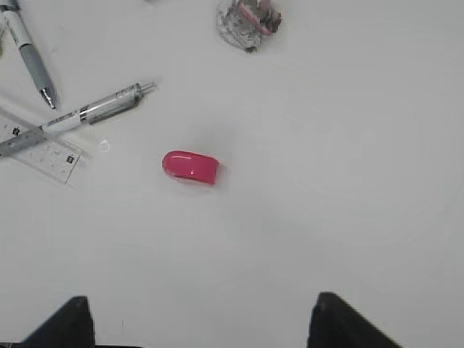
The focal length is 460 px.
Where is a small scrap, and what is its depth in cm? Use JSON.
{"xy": [246, 21], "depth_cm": 33.0}
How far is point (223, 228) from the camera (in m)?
0.353
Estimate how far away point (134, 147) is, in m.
0.367
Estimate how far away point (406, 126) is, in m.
0.336
